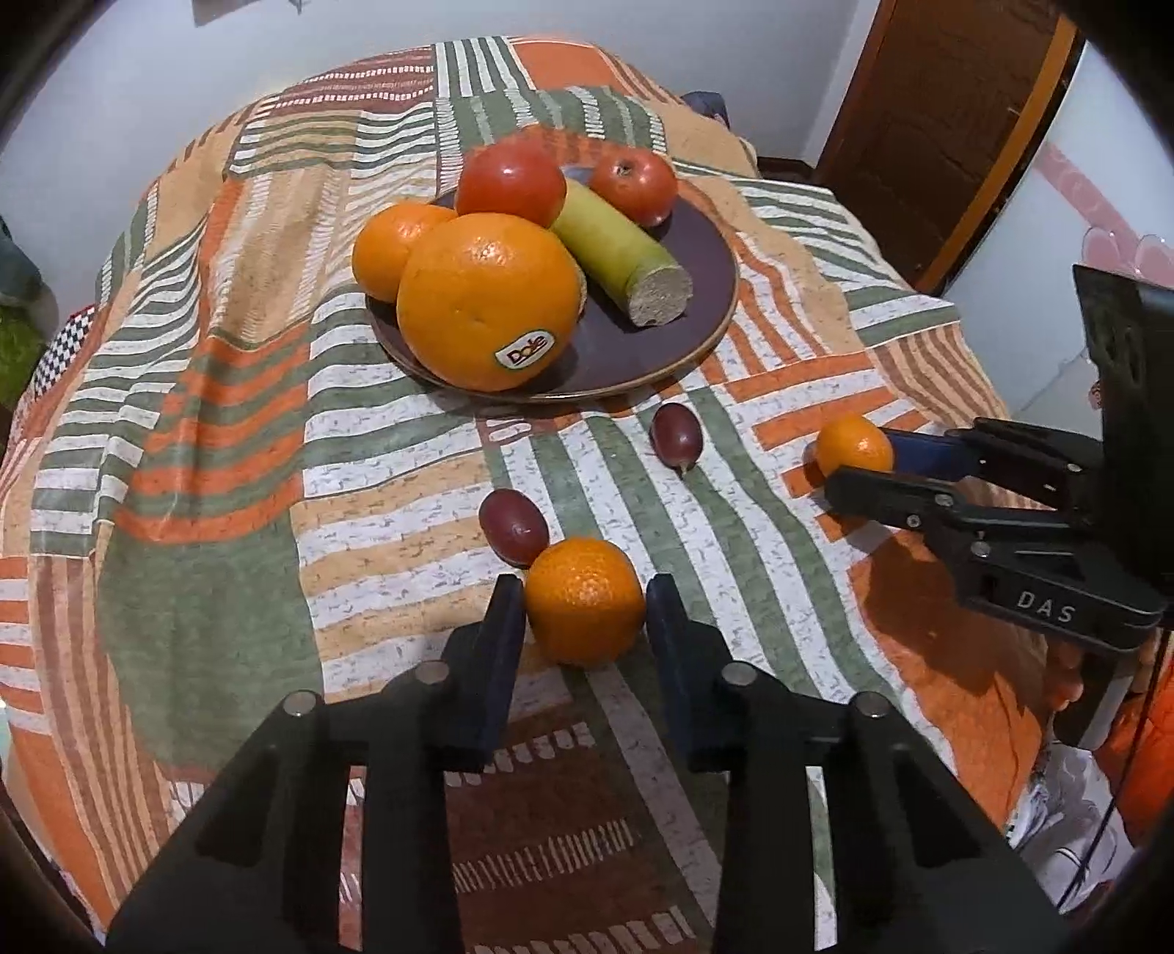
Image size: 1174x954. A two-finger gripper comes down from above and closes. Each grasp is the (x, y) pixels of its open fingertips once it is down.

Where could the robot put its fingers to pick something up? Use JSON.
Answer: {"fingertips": [[621, 444], [722, 445]]}

